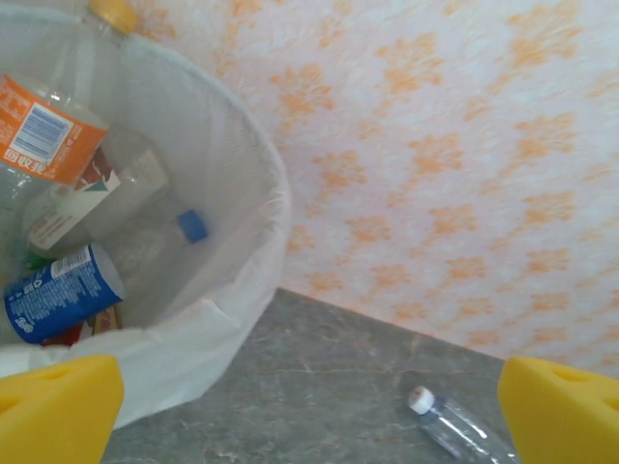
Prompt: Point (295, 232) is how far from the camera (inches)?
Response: ~19 in

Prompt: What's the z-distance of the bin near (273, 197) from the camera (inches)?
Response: ~10 in

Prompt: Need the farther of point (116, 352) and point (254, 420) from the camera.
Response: Point (254, 420)

